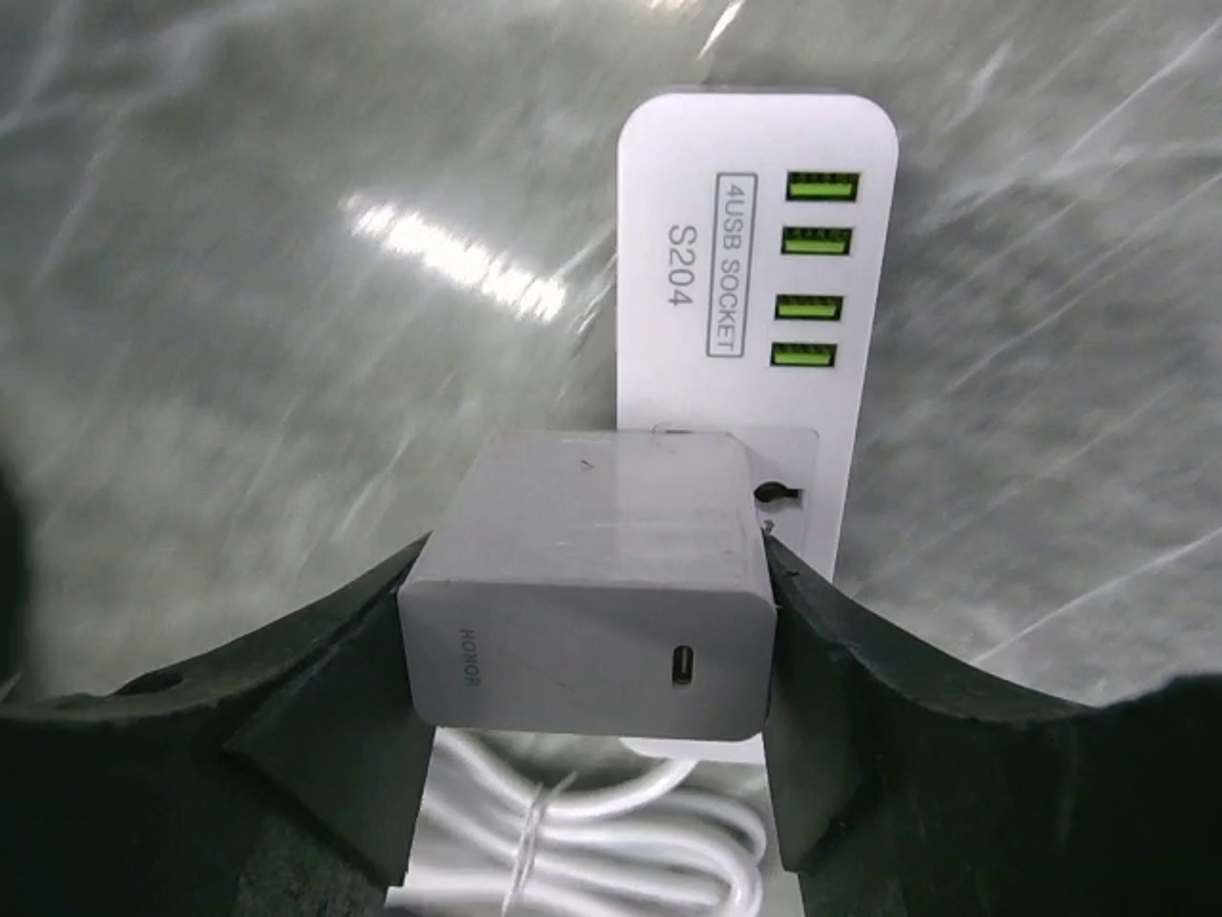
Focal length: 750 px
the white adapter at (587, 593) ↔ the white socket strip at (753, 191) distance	0.077 metres
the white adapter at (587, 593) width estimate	0.053 metres
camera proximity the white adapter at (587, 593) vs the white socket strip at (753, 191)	the white adapter
